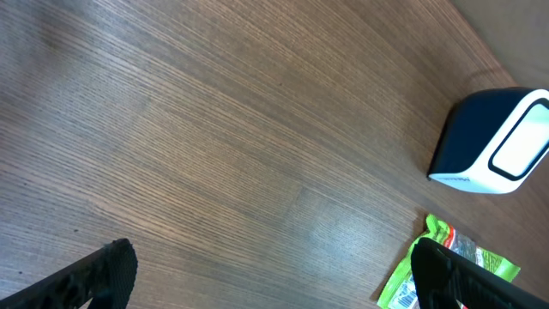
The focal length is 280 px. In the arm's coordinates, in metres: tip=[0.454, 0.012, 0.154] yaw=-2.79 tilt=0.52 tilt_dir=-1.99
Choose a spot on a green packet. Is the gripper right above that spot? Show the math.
Green packet: at (403, 287)
Where the gripper would land: (205, 176)
Error right in the picture ~ 0.229 m
Error up in the picture ~ -0.146 m
Picture right, in the arm's axes = (cos(yaw), sin(yaw)) = (cos(-2.79), sin(-2.79)) = (-0.939, -0.344)
Picture up, in the arm's axes = (-sin(yaw), cos(yaw)) = (0.344, -0.939)
Move = error right * picture right + error up * picture up = 0.229 * (-0.939, -0.344) + (-0.146) * (0.344, -0.939) = (-0.265, 0.058) m
Goal = tip + move = (0.454, 0.012) + (-0.265, 0.058) = (0.189, 0.070) m
Distance to move = sqrt((-0.265)**2 + 0.058**2) = 0.271 m
Lined up (within 0.02 m)? 0.271 >= 0.02, so no
